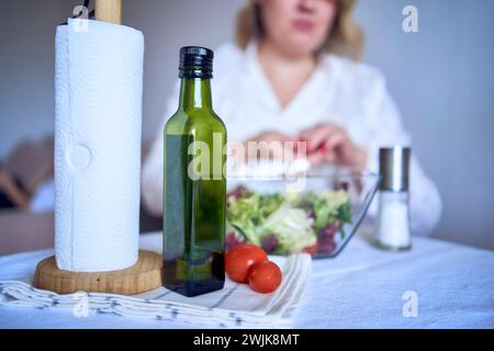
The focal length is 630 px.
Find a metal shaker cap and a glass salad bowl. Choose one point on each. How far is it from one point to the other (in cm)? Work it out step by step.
Metal shaker cap: pixel (394, 168), depth ≈ 76.4 cm
Glass salad bowl: pixel (299, 210), depth ≈ 70.1 cm
Gap across the image ≈ 13.0 cm
Depth gap = 76.4 - 70.1 = 6.3 cm
Total distance = sqrt(gap across the image^2 + depth gap^2) = sqrt(13.0^2 + 6.3^2) = 14.4 cm
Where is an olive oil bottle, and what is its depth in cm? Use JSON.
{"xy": [194, 182], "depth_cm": 54.1}
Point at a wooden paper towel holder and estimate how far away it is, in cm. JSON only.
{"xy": [102, 280], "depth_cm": 53.9}
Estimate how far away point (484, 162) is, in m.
0.998
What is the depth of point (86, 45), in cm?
53.8
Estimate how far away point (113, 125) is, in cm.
54.9
